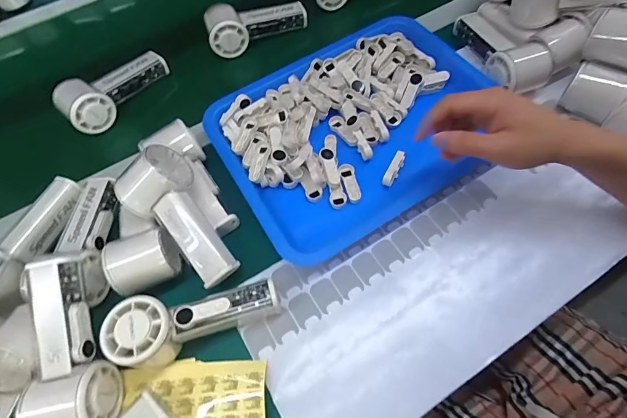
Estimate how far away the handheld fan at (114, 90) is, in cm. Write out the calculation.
Endpoints: (56, 108), (169, 68)
True size ≈ 17.0 cm
Size in the image = √((169 - 56)² + (108 - 68)²) = 120 px
Focal length ≈ 370 px
Distance from the camera = focal length · true size / size in the image = 370 · 17.0 / 120 = 52.4 cm
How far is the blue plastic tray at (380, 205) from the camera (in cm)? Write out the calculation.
Endpoints: (253, 215), (485, 75)
True size ≈ 33.7 cm
Size in the image = √((485 - 253)² + (215 - 75)²) = 271 px
Distance from the camera = focal length · true size / size in the image = 370 · 33.7 / 271 = 46.0 cm
